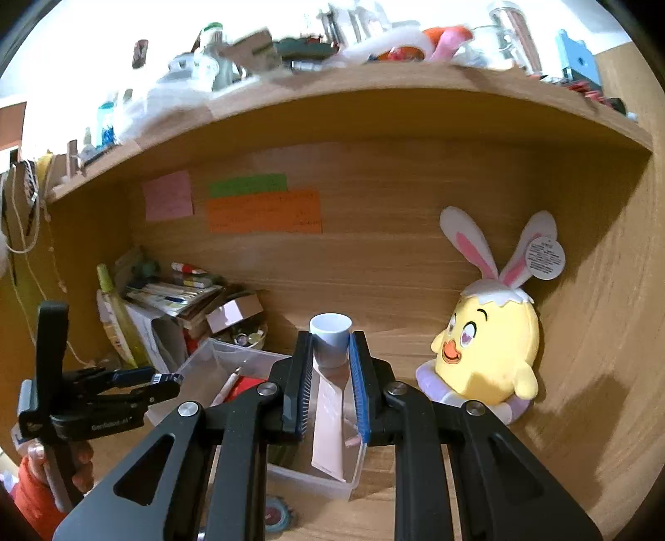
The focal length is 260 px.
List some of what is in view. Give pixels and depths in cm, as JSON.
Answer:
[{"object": "pink tube", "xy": [330, 428], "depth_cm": 10.7}]

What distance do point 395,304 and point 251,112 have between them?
1.091 feet

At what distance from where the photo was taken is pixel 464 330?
0.852ft

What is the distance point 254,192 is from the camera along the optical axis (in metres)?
0.369

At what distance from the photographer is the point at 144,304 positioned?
34.9 centimetres

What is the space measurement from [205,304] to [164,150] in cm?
27.9

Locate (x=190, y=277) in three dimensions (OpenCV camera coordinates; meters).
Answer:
(-0.253, 0.003, 0.426)

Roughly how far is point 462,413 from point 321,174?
33.2 cm

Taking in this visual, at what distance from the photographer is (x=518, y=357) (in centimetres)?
20.4

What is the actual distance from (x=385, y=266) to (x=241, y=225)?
237 mm

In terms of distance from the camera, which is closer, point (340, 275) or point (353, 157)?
point (353, 157)

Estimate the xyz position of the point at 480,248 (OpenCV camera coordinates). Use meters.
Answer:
(0.192, -0.035, 0.281)

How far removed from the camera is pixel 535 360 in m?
0.239

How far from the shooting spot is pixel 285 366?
0.314ft

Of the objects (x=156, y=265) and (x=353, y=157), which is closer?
(x=353, y=157)

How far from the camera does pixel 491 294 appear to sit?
248 mm

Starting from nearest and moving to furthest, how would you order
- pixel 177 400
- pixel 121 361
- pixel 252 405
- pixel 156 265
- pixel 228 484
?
pixel 228 484 < pixel 252 405 < pixel 177 400 < pixel 121 361 < pixel 156 265

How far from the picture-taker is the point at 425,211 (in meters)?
0.320
